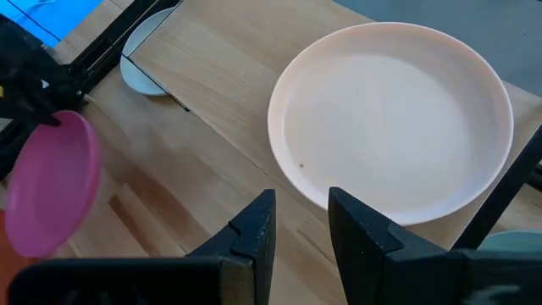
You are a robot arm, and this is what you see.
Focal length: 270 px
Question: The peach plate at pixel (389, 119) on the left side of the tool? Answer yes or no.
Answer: No

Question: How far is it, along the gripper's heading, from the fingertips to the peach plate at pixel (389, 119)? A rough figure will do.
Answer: 149 mm

